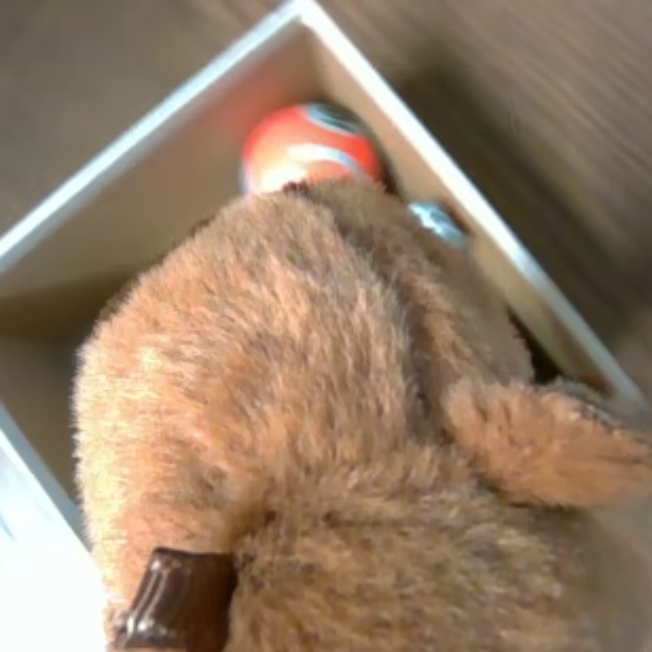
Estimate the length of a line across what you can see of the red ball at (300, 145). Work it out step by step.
Actual span ≈ 5.4 cm
Opposite edges: (244, 151), (373, 139)
Span in pixels = √((373 - 244)² + (151 - 139)²) = 130 px
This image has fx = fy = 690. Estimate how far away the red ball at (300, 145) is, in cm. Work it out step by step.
Distance from the camera = focal length · actual span / span in pixels = 690 · 5.4 / 130 = 28.7 cm
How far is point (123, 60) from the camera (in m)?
0.356
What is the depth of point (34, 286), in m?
0.281
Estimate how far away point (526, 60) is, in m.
0.341
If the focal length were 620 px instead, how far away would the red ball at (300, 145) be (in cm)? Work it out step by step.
Distance from the camera = focal length · actual span / span in pixels = 620 · 5.4 / 130 = 25.8 cm
